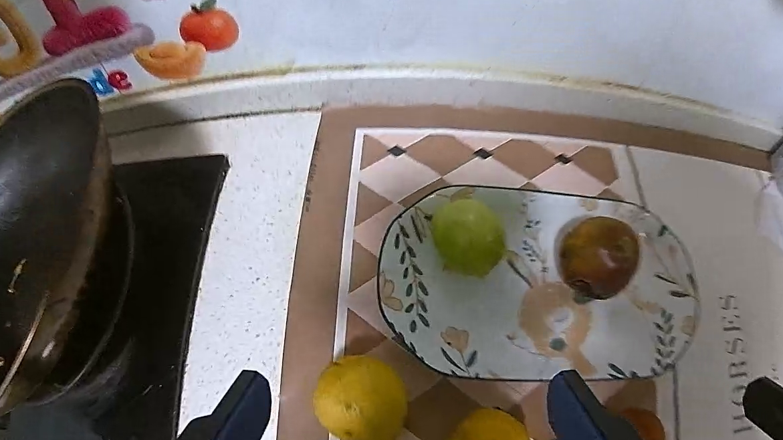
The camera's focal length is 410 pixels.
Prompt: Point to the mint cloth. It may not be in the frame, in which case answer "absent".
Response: absent

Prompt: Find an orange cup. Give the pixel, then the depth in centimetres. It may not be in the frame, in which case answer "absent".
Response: absent

Prompt: Give a pixel on an oval floral plate, and its distance along the optical axis in centimetres. It may not be in the frame, in which case answer "absent".
Response: (658, 336), 29.5 cm

Prompt: Give the pixel coordinates of the red-brown apple. It may not be in the frame, in which case answer "absent".
Response: (598, 256)

Prompt: In the real world, how wide is the green apple? It may not be in the frame, in which case answer "absent".
Response: 6.1 cm

